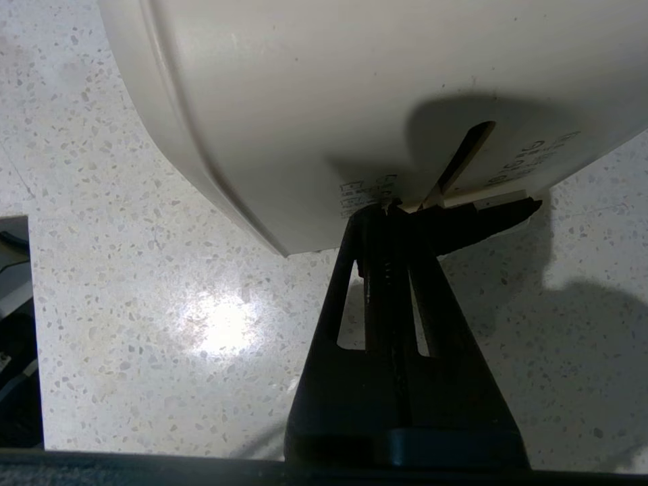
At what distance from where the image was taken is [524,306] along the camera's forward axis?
0.739 feet

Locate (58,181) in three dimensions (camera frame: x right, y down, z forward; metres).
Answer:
(-0.142, -0.033, 0.235)

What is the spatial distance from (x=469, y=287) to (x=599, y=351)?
78 millimetres

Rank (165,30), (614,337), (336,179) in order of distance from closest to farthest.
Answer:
(165,30), (336,179), (614,337)

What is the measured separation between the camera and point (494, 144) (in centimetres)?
9.0

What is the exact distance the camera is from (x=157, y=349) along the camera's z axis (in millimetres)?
228

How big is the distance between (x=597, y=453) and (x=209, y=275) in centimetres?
22.5

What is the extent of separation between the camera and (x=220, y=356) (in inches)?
8.95

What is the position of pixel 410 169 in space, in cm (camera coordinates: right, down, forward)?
(1.9, -1.6, 9.3)

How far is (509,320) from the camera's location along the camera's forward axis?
0.225 m

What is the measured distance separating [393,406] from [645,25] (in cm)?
7.5

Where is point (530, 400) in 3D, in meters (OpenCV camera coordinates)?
(0.109, 0.083, 0.222)

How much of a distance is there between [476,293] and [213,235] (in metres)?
0.143

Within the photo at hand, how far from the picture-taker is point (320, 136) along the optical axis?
2.92 inches

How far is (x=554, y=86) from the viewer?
71mm

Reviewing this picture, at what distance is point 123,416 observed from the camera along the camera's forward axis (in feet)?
0.743

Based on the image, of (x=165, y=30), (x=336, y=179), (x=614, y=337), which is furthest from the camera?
(x=614, y=337)

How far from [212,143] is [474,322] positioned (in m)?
0.190

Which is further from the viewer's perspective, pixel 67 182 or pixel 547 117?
pixel 67 182

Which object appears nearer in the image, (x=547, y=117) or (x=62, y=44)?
(x=547, y=117)

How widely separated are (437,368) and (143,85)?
0.235ft

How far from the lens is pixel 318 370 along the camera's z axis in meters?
0.081

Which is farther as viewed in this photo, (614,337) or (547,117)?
(614,337)
